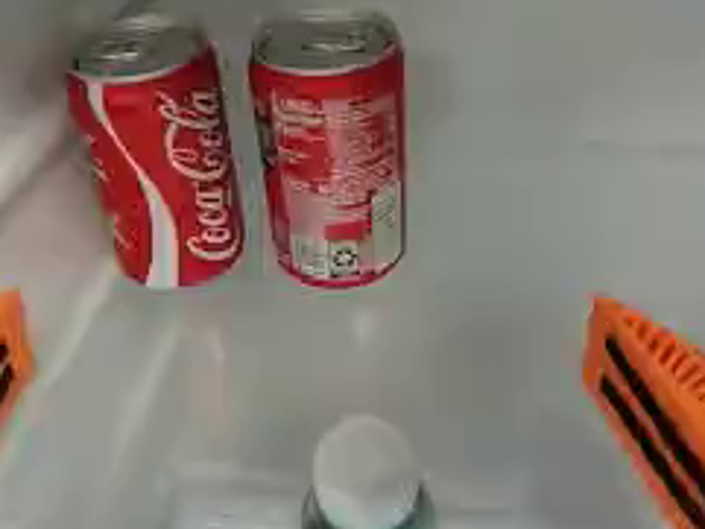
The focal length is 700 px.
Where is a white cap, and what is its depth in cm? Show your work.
Pixel: (367, 483)
Edge pixels: (314, 474), (416, 474)
Size in the image = 416 - 314 = 102 px
Physical size: about 3.9 cm
Depth = focal length * physical size / size in the image = 700 * 3.9 / 102 = 26.8 cm
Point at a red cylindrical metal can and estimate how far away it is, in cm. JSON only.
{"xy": [326, 68], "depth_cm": 24.2}
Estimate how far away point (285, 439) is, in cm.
41.7
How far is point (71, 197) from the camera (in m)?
0.288
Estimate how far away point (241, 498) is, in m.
0.403
